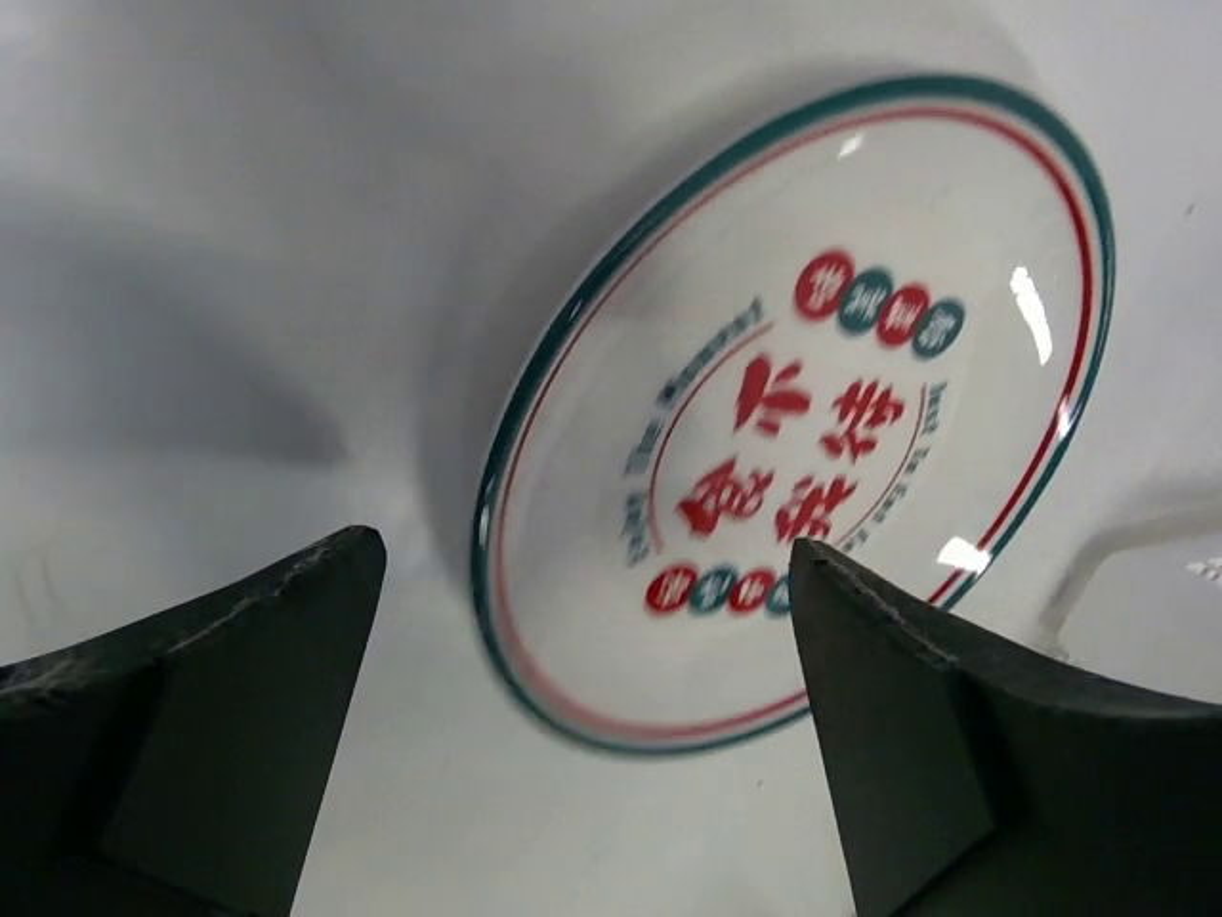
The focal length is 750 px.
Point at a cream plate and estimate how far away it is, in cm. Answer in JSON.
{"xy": [837, 342], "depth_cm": 19.8}
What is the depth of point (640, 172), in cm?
14.8
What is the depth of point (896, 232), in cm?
18.8
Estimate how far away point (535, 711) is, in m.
0.220
